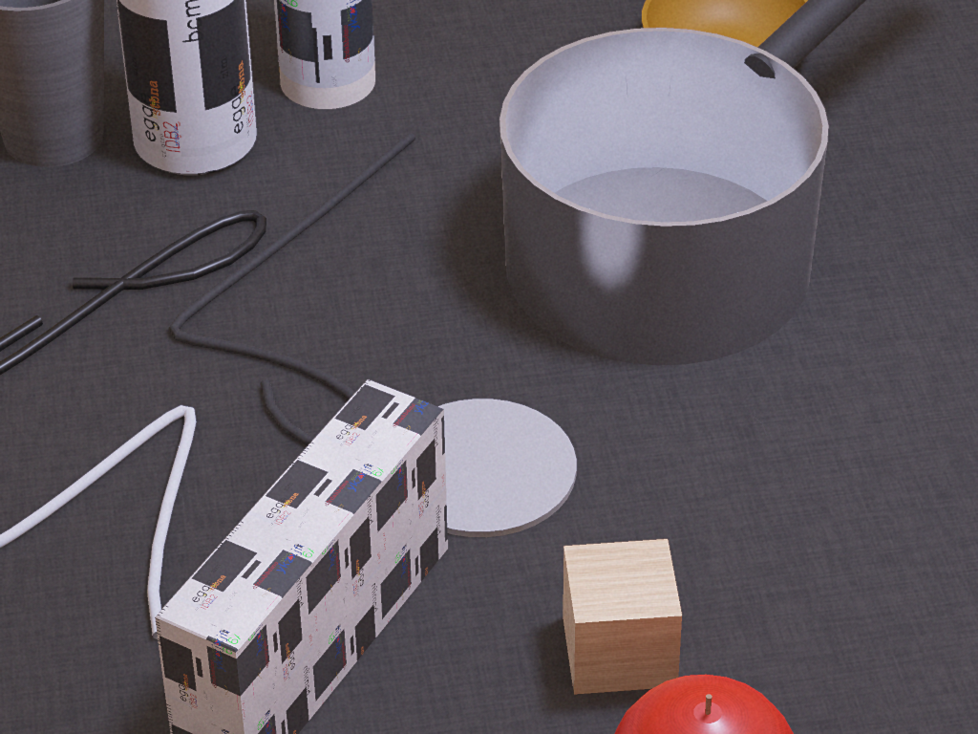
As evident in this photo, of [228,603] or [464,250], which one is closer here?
[228,603]

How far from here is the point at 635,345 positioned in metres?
1.395

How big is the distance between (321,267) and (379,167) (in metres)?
0.088

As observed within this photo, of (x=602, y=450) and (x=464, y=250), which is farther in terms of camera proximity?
(x=464, y=250)

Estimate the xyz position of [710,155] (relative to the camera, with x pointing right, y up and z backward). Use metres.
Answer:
(0.123, 0.118, -1.507)

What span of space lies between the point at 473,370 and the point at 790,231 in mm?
178

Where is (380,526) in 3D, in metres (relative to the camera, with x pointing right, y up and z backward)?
(-0.049, -0.072, -1.224)

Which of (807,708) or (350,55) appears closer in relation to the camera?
(807,708)

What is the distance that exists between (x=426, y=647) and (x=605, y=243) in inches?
9.11

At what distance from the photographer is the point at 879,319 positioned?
1.428 metres

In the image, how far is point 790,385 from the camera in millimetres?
1391

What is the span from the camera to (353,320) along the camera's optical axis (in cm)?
143.2

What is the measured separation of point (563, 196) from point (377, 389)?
0.286 metres

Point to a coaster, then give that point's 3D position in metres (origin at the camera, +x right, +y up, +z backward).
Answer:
[503,467], at (0.007, -0.050, -1.342)

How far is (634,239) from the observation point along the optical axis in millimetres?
1346

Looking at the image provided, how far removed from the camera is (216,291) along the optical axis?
1.443 meters

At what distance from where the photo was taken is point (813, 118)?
1420 millimetres

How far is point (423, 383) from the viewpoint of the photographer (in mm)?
1394
